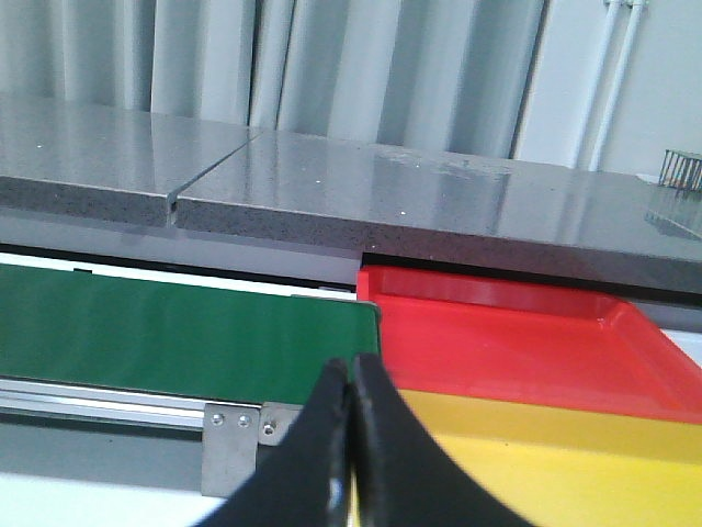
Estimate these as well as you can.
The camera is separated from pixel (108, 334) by 37.2 centimetres.
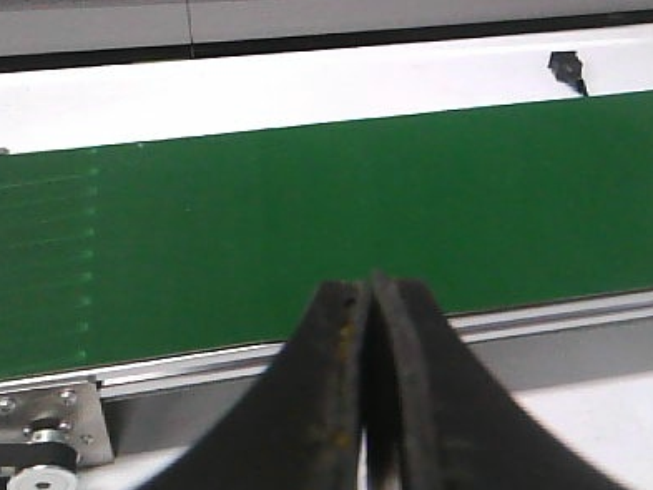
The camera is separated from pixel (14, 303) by 39.0 centimetres.
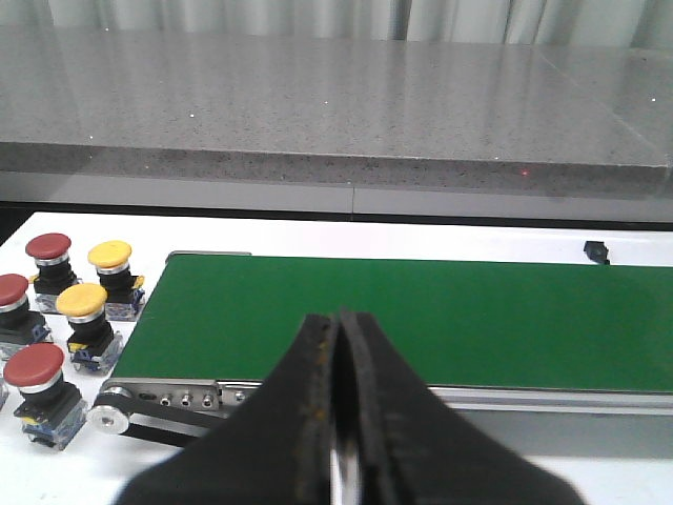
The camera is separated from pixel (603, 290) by 44.9 centimetres.
